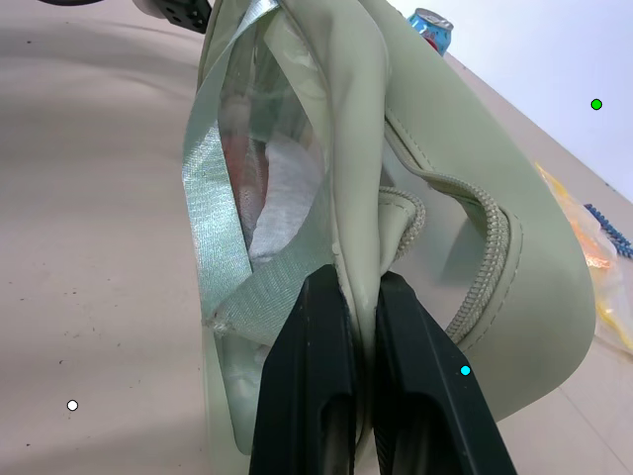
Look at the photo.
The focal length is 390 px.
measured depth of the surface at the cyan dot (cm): 6
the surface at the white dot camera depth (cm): 17
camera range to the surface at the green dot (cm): 54
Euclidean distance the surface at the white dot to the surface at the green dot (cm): 68
